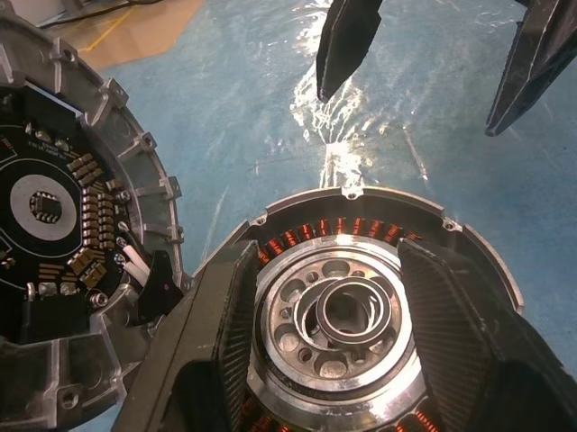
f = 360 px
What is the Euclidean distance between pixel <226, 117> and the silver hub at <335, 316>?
20.8 cm
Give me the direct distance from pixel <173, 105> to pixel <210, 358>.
29.7 cm
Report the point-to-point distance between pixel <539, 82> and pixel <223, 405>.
12.9 cm
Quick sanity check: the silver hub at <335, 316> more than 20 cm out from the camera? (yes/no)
no
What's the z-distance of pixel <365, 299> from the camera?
10.2 cm
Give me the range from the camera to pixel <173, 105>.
31.5 cm
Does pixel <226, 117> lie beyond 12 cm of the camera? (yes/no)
yes
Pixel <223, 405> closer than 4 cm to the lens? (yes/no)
no
